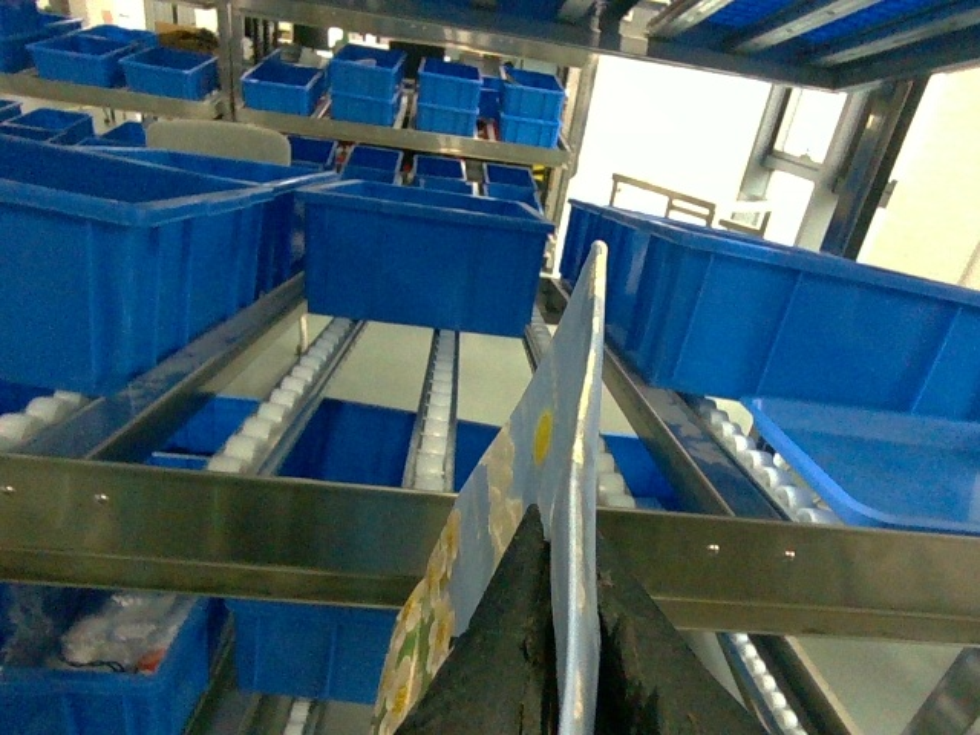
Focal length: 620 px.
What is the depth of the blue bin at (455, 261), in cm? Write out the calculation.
Real span ≈ 30.2 cm
Endpoints: (307, 243), (538, 272)
Span in pixels = √((538 - 307)² + (272 - 243)²) = 233 px
Distance = focal length × real span / span in pixels = 620 × 30.2 / 233 = 80.4 cm
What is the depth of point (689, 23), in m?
0.94
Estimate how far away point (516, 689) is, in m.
0.06
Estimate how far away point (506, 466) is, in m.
0.14
